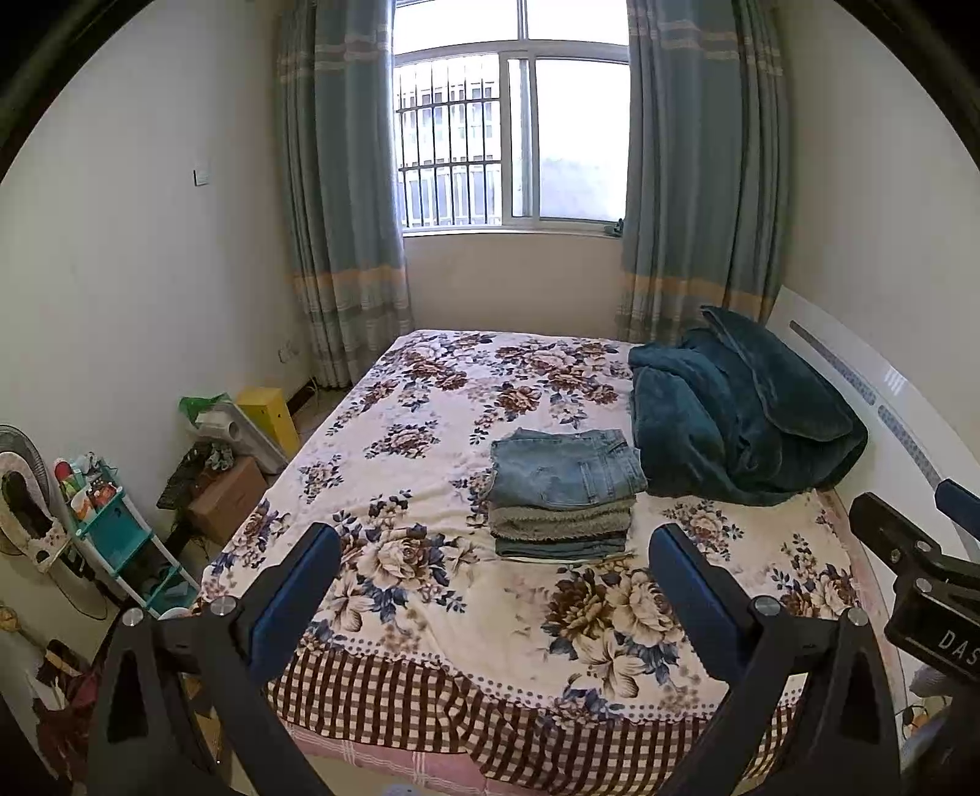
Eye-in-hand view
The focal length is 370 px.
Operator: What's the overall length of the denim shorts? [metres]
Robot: 0.326 meters
